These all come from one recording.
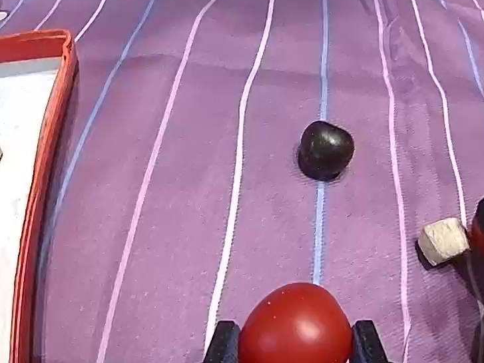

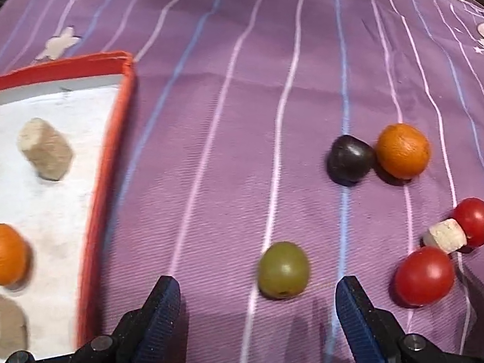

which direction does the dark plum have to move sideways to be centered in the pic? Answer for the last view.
Left
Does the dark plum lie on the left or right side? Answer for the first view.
Right
